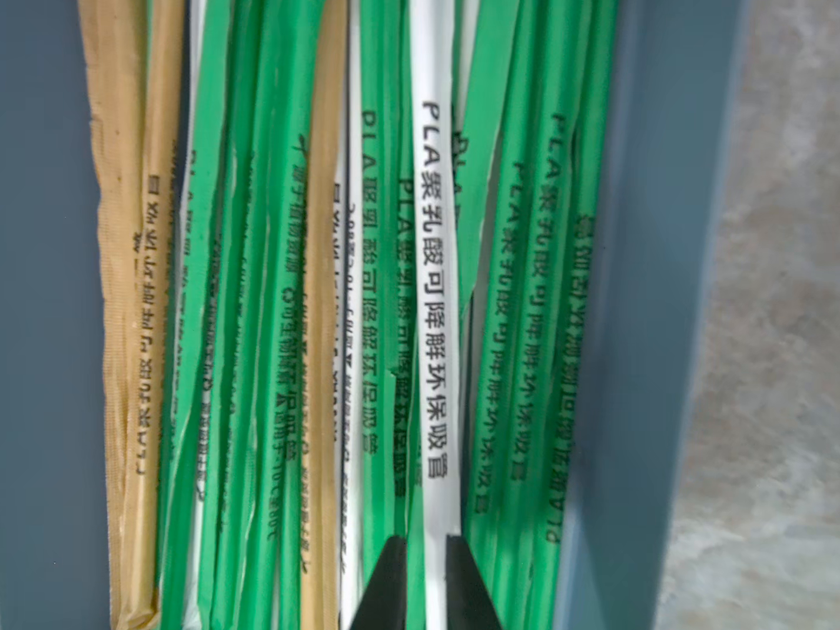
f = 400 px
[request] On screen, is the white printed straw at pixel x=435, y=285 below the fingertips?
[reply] no
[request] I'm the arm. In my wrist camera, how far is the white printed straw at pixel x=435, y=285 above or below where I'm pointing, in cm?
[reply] up by 5.1 cm
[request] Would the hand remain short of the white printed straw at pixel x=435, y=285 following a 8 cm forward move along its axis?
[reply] no
